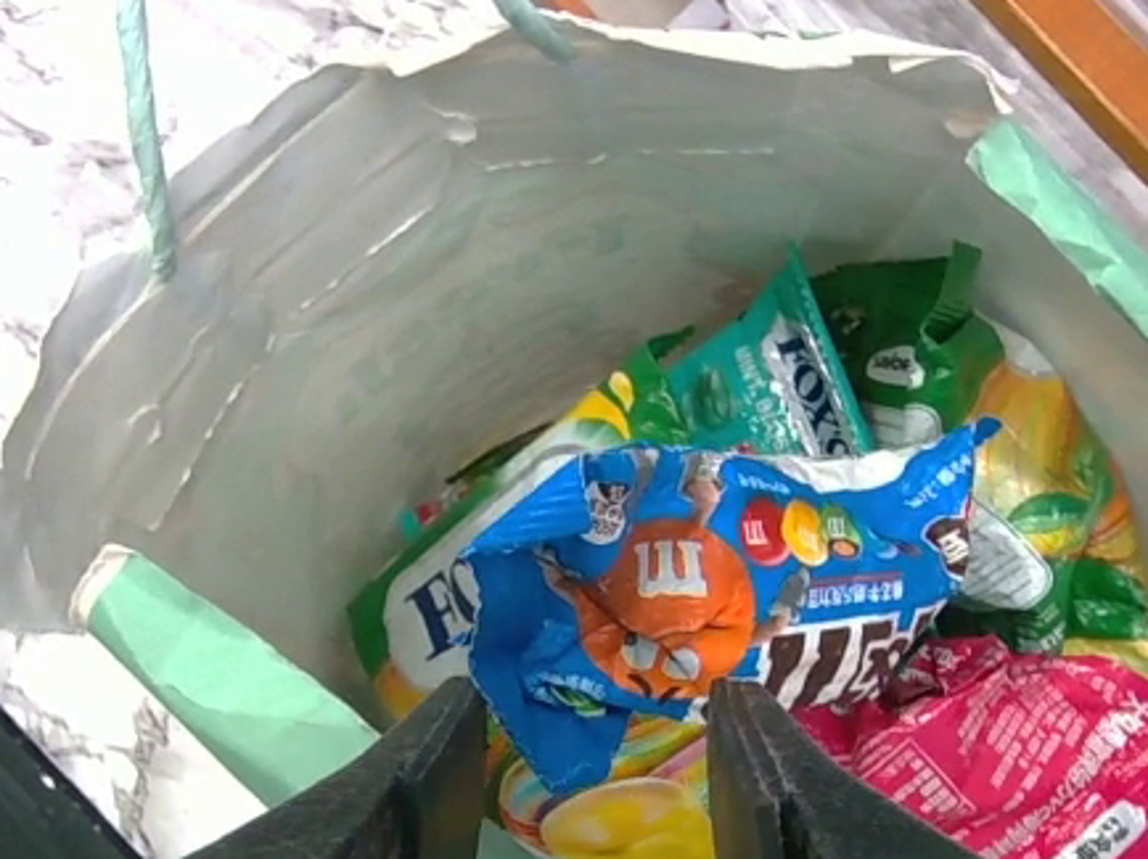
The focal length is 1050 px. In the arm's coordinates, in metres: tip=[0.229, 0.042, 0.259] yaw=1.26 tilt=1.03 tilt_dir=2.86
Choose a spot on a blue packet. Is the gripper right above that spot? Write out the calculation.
Blue packet: at (720, 566)
Going straight down, the gripper lands at: (609, 701)
Offset right in the picture ≈ 0.019 m
Offset up in the picture ≈ 0.023 m
Picture right, in the arm's axes = (cos(yaw), sin(yaw)) = (cos(1.26), sin(1.26)) = (0.306, 0.952)
Picture up, in the arm's axes = (-sin(yaw), cos(yaw)) = (-0.952, 0.306)
Move = offset right × picture right + offset up × picture up = 0.019 × (0.306, 0.952) + 0.023 × (-0.952, 0.306) = (-0.016, 0.025) m
Target = tip + move = (0.229, 0.042) + (-0.016, 0.025) = (0.213, 0.067) m
Length of the move = √((-0.016)² + 0.025²) = 0.030 m
Lined up (within 0.02 m)? 0.030 ≥ 0.02, so no
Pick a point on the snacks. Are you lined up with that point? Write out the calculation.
Snacks: at (853, 596)
Going straight down, the gripper lands at: (609, 701)
Offset right in the picture ≈ 0.043 m
Offset up in the picture ≈ 0.019 m
Picture right, in the arm's axes = (cos(yaw), sin(yaw)) = (cos(1.26), sin(1.26)) = (0.306, 0.952)
Picture up, in the arm's axes = (-sin(yaw), cos(yaw)) = (-0.952, 0.306)
Move = offset right × picture right + offset up × picture up = 0.043 × (0.306, 0.952) + 0.019 × (-0.952, 0.306) = (-0.005, 0.047) m
Target = tip + move = (0.229, 0.042) + (-0.005, 0.047) = (0.224, 0.089) m
Length of the move = √((-0.005)² + 0.047²) = 0.047 m
Lined up (within 0.02 m)? 0.047 ≥ 0.02, so no
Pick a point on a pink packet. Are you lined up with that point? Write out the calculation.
Pink packet: at (1051, 757)
Going straight down, the gripper lands at: (609, 701)
Offset right in the picture ≈ 0.089 m
Offset up in the picture ≈ -0.011 m
Picture right, in the arm's axes = (cos(yaw), sin(yaw)) = (cos(1.26), sin(1.26)) = (0.306, 0.952)
Picture up, in the arm's axes = (-sin(yaw), cos(yaw)) = (-0.952, 0.306)
Move = offset right × picture right + offset up × picture up = 0.089 × (0.306, 0.952) + (-0.011) × (-0.952, 0.306) = (0.038, 0.081) m
Target = tip + move = (0.229, 0.042) + (0.038, 0.081) = (0.267, 0.123) m
Length of the move = √(0.038² + 0.081²) = 0.089 m
Lined up (within 0.02 m)? 0.089 ≥ 0.02, so no
